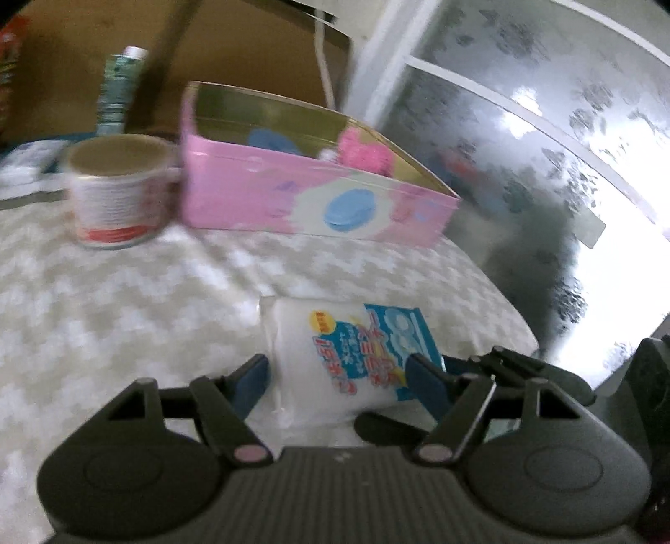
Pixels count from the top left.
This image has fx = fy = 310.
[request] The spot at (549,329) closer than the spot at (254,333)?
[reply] nope
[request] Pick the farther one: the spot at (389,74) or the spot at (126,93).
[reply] the spot at (389,74)
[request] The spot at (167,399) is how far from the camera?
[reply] 7.8 centimetres
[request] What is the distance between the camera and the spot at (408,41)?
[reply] 47.5 centimetres
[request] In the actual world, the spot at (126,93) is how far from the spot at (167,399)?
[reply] 41.1 centimetres
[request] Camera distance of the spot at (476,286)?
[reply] 33.4 centimetres
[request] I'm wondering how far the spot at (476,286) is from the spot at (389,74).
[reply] 47.9 centimetres
